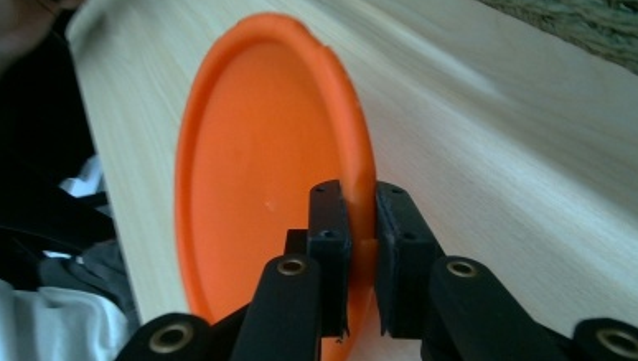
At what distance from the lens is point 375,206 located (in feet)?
0.31

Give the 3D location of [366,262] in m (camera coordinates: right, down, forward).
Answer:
(0.012, 0.020, 0.087)

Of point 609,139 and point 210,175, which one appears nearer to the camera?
point 609,139

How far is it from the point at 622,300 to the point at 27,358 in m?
0.38

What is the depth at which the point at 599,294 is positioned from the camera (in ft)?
0.36

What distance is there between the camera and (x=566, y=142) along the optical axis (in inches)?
5.00

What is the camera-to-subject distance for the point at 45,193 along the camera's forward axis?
18.32 inches

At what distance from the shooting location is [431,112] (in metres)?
0.16

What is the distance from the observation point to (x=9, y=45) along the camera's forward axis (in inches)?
14.04

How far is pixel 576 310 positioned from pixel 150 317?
0.20 m

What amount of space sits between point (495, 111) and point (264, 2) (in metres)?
0.19

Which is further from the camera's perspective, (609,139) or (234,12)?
(234,12)

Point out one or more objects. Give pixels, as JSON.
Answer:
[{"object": "orange plate", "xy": [259, 175]}]

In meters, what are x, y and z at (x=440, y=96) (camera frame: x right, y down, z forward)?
(0.054, -0.037, 0.159)

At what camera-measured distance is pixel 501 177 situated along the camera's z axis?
13.4 centimetres

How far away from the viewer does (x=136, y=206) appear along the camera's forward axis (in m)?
0.25

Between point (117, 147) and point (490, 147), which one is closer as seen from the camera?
point (490, 147)

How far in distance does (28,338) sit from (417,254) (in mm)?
354
